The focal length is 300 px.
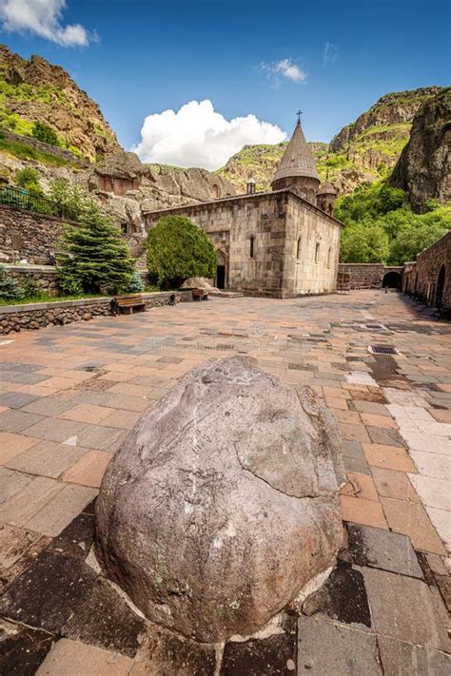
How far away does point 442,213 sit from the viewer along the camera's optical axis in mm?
40250

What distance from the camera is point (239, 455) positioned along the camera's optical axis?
1305 millimetres

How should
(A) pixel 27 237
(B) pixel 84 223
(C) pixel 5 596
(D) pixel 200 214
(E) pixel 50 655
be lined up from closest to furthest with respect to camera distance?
(E) pixel 50 655 → (C) pixel 5 596 → (B) pixel 84 223 → (A) pixel 27 237 → (D) pixel 200 214

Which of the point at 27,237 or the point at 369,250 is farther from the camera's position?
the point at 369,250

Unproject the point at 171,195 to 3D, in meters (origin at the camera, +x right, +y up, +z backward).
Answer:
(-6.79, 18.03, -37.75)

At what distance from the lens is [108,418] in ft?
10.7

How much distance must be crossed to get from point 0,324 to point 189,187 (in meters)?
40.8

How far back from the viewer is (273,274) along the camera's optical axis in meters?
18.2

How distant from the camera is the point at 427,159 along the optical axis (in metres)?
45.1

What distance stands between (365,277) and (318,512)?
130 ft

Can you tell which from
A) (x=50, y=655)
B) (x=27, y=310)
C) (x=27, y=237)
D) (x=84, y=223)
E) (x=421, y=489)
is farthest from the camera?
(x=27, y=237)

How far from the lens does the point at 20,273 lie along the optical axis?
8.55 meters

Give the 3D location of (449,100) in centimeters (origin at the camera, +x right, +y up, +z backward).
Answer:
(3208, 3406, -4278)

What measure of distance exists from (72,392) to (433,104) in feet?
209

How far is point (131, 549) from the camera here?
127cm

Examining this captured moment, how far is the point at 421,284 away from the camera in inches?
763

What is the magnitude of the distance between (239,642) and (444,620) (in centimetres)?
96

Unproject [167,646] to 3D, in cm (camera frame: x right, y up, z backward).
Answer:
(-23, -124, -120)

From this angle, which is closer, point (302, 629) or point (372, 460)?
point (302, 629)

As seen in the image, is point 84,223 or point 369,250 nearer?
point 84,223

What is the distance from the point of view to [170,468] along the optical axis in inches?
50.7

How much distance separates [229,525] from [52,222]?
18.7 metres

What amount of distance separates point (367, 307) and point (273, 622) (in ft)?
52.4
